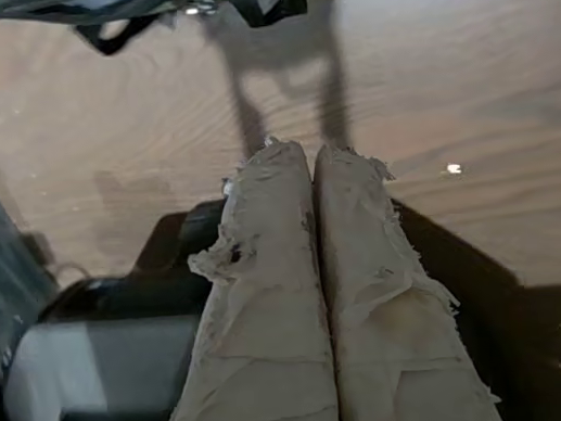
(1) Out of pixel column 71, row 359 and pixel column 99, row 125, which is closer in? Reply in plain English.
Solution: Should be pixel column 71, row 359.
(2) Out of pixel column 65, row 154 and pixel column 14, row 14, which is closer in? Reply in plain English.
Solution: Should be pixel column 14, row 14.
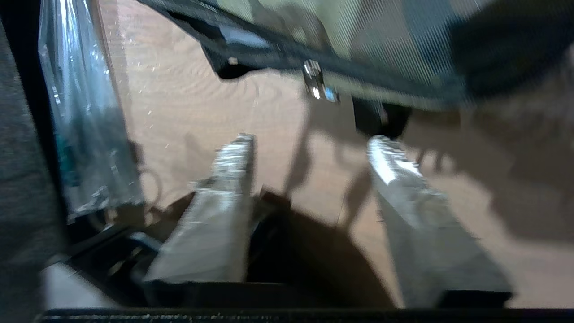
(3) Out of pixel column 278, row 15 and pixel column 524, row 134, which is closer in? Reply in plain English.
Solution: Should be pixel column 278, row 15.
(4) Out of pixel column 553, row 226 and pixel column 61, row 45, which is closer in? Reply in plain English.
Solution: Should be pixel column 553, row 226.
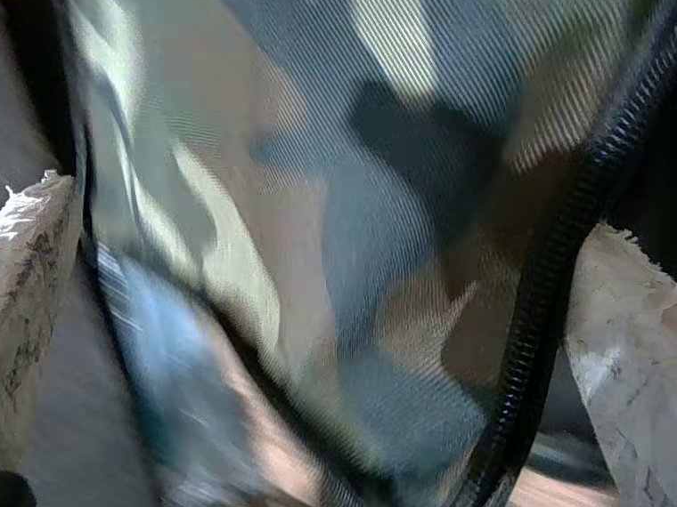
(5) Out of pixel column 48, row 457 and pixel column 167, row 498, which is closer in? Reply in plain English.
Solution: Should be pixel column 48, row 457.
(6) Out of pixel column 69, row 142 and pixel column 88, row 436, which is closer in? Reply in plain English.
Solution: Should be pixel column 69, row 142.
